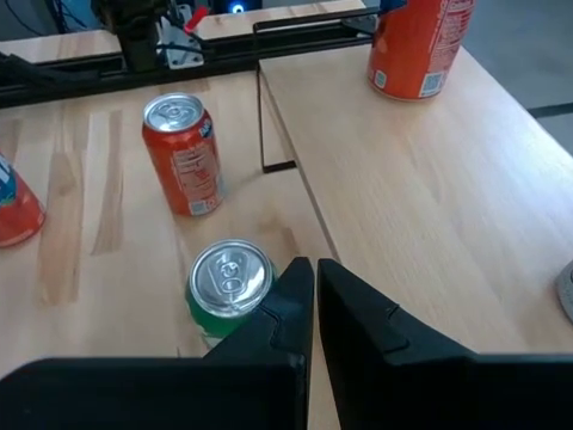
Prompt: From the camera, how far is the black shelf leg located at [279, 167] (cm)?
Response: 47.4 cm

Prompt: Give me the depth of the green can located at [228, 284]. Use cm.
Response: 24.4 cm

Prompt: How far from the camera would you say the point at [199, 303] is (cm)?
Response: 23.9 cm

Prompt: Which sits in front relative to the camera, the point at [425, 305] or the point at [186, 326]?
Response: the point at [425, 305]

Prompt: I need to know: is the point at [402, 352] over 12 cm from the camera? Write 1 for yes and 0 for no.
Response: 0

Prompt: What's the distance to the point at [466, 103] from the camera position (cm)?
Response: 32.0 cm

Prompt: What depth would a depth sensor at the camera report for the point at [277, 135] (cm)?
Response: 50.8 cm

Prompt: Please estimate how far the black shelf leg located at [279, 167] lies from the green can located at [228, 284]. Use cm.
Response: 25.2 cm

